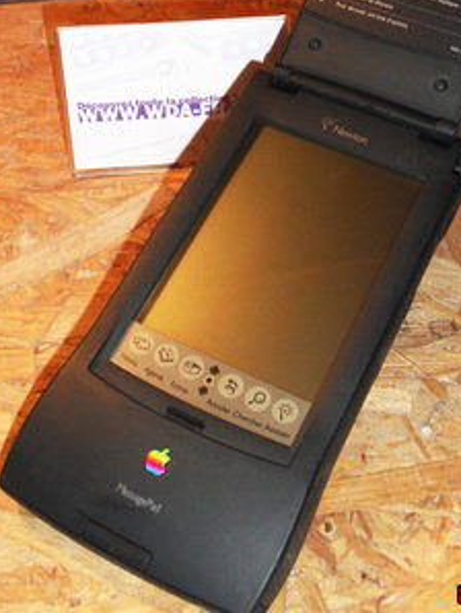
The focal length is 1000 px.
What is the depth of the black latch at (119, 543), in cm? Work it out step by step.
Endpoints: (81, 527), (148, 565)
Real size ≈ 2.6 cm
Size in the image = sqrt((148 - 81)^2 + (565 - 527)^2) = 77 px
Distance = focal length * real size / size in the image = 1000 * 2.6 / 77 = 33.8 cm
